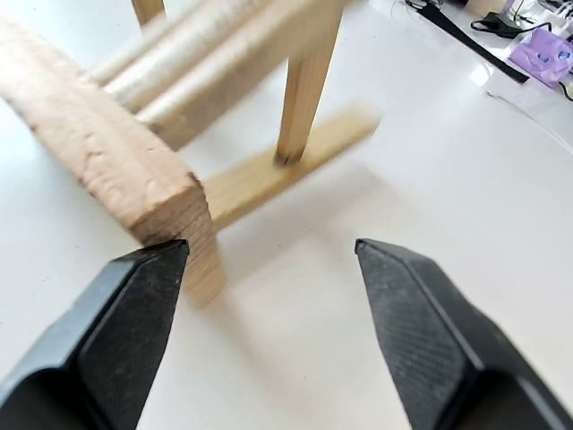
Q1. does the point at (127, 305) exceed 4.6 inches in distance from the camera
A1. no

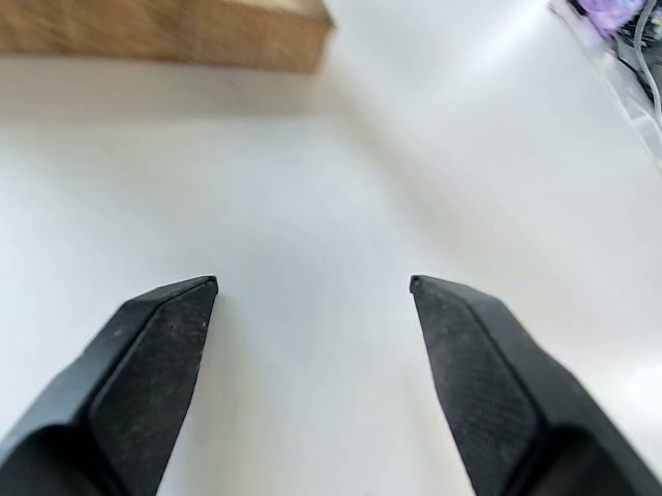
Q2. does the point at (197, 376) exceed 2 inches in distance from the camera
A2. yes

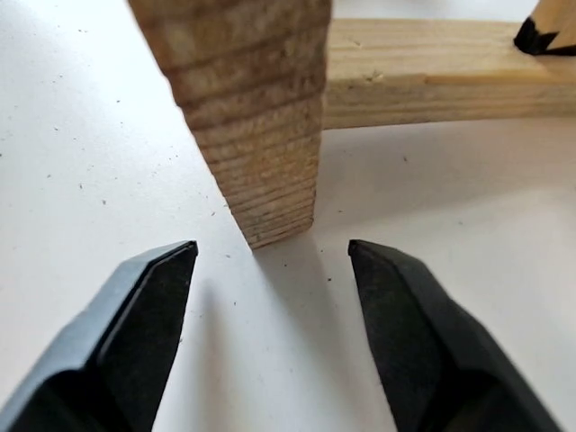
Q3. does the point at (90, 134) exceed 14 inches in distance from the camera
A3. no

